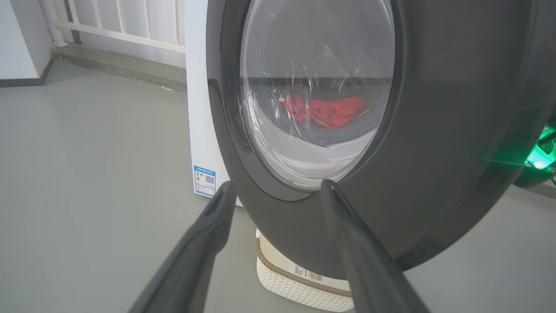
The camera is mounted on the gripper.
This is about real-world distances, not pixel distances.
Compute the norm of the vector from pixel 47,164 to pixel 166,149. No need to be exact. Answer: 0.39m
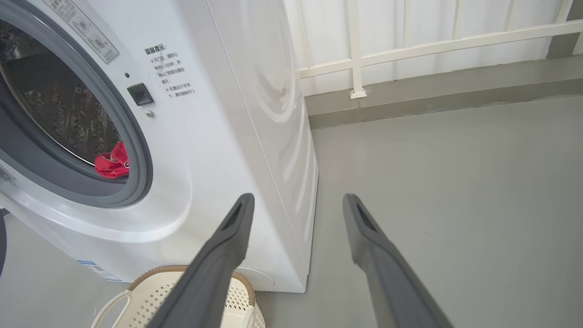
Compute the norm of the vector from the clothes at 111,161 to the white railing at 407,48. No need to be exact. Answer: 1.22m
